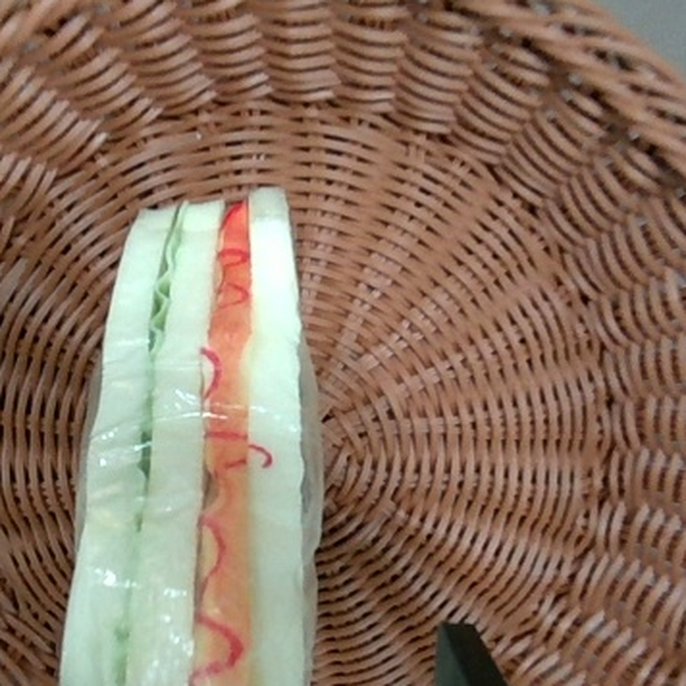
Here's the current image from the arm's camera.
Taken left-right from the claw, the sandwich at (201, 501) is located 0.4 cm left.
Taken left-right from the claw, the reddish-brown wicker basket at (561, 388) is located 10.6 cm right.
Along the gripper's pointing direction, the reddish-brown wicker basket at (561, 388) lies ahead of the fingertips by 8.8 cm.
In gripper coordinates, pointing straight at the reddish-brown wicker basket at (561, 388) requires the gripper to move up.
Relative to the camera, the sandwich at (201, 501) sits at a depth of 15.8 cm.
